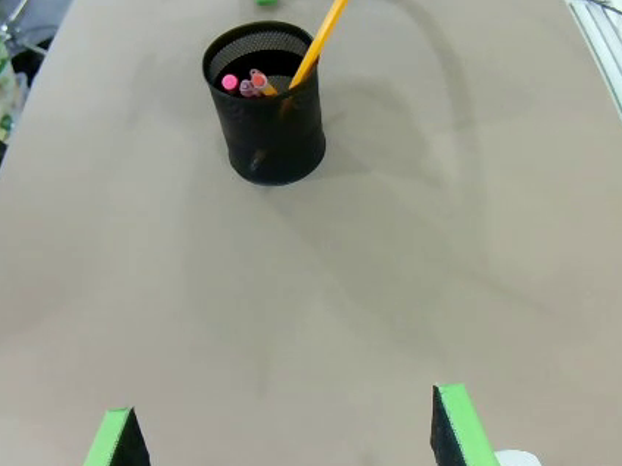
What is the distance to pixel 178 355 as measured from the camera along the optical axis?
360 millimetres

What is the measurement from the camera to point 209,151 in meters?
0.449

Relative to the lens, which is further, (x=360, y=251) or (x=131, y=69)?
(x=131, y=69)

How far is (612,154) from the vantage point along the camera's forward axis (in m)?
0.422

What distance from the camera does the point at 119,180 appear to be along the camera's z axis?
1.446 feet

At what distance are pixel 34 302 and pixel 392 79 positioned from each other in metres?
0.368

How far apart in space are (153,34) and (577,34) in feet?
1.510

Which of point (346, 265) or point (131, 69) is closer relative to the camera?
point (346, 265)

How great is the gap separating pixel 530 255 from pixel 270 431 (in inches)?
8.97

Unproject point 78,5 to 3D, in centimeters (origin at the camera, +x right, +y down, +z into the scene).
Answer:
(-29.1, -29.5, 59.2)

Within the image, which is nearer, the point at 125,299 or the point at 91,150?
the point at 125,299

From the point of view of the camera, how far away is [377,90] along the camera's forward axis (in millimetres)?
471

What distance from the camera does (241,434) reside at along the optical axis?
330mm

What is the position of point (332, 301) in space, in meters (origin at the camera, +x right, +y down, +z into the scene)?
(0.015, 0.048, 0.373)

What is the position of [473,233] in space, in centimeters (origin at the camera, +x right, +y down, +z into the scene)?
(12.3, 0.0, 39.2)

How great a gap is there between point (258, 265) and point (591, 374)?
0.255 metres

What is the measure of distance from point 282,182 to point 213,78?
101 mm

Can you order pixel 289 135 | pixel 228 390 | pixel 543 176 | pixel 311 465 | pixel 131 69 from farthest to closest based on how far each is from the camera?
1. pixel 131 69
2. pixel 543 176
3. pixel 289 135
4. pixel 228 390
5. pixel 311 465

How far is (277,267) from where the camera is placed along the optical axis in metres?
0.390

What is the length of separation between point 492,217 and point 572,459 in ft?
0.623

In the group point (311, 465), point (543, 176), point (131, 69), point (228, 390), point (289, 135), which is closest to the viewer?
point (311, 465)

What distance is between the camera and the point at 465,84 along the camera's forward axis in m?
0.468

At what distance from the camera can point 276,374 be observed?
1.146 ft
